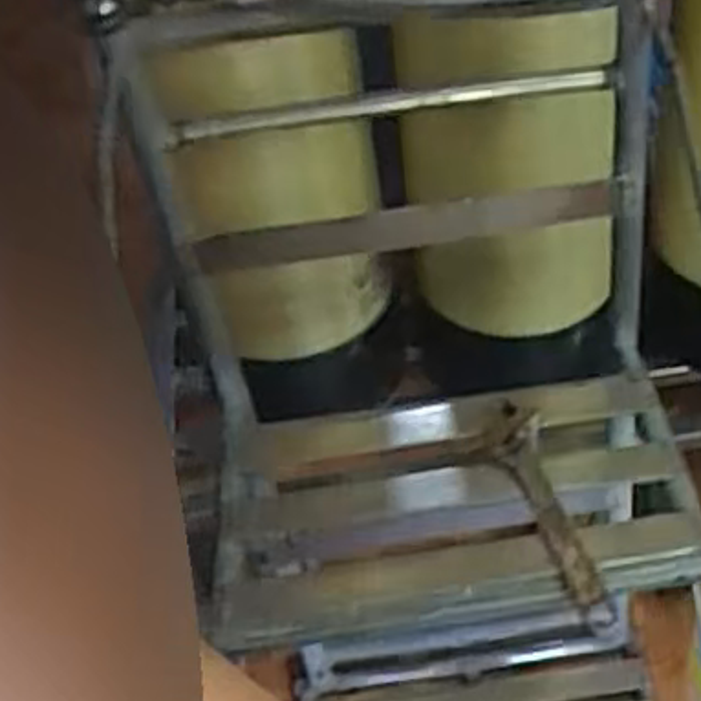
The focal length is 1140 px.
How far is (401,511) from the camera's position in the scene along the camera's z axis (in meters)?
0.952

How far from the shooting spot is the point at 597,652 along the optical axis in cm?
143.3

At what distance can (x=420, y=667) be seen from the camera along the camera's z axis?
4.723 feet

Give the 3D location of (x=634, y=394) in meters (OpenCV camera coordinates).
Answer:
(0.249, 0.039, 0.978)

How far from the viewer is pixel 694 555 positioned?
860 millimetres

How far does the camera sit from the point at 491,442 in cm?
96.2

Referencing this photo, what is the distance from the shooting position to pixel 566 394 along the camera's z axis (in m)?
1.001

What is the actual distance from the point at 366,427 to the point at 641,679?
0.613m

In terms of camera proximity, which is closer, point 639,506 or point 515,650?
point 639,506

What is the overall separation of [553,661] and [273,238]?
77.4 centimetres

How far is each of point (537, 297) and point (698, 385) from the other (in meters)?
0.390

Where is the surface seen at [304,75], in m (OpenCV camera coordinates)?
(-0.038, -0.238, 0.992)

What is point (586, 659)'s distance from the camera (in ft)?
4.699

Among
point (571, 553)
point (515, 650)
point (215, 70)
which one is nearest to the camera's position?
point (571, 553)

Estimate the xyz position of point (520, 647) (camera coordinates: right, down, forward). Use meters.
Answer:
(0.218, 0.378, 1.441)

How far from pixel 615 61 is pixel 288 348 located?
0.649 meters

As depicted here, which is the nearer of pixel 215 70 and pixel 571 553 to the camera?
pixel 571 553

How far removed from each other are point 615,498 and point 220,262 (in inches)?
14.90

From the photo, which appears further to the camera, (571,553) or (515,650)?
(515,650)

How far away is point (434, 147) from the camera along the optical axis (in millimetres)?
1095

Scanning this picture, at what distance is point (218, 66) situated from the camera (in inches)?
39.48

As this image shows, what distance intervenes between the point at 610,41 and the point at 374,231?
0.799ft

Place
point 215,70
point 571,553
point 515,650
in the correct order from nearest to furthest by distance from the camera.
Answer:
1. point 571,553
2. point 215,70
3. point 515,650
